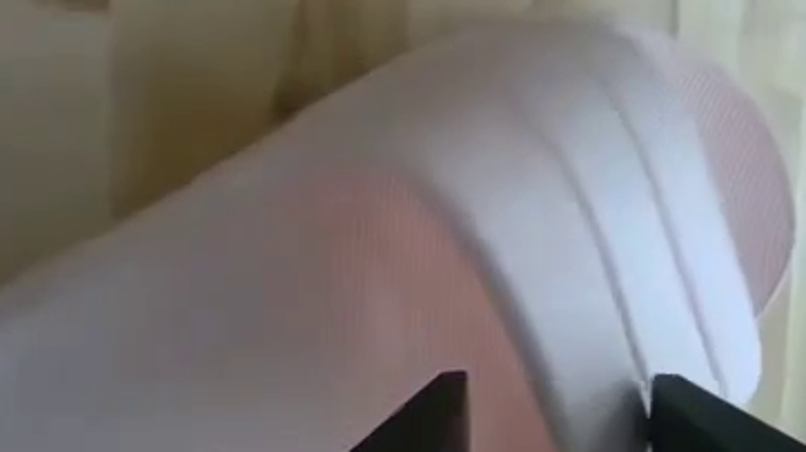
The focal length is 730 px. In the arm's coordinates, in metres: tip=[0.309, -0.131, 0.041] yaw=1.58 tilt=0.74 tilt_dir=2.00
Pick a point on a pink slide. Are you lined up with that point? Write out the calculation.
Pink slide: at (508, 219)
Spot straight below the gripper: (578, 403)
Error right in the image ≈ -0.013 m
Error up in the image ≈ 0.028 m
Image right, in the arm's axes = (cos(yaw), sin(yaw)) = (cos(1.58), sin(1.58)) = (-0.009, 1.000)
Image up, in the arm's axes = (-sin(yaw), cos(yaw)) = (-1.000, -0.009)
Move = error right * image right + error up * image up = -0.013 * (-0.009, 1.000) + 0.028 * (-1.000, -0.009) = (-0.028, -0.013) m
New position = tip + move = (0.309, -0.131) + (-0.028, -0.013) = (0.281, -0.144) m
Length of the move = sqrt((-0.028)^2 + (-0.013)^2) = 0.031 m
Lined up (within 0.02 m)? 0.031 >= 0.02, so no
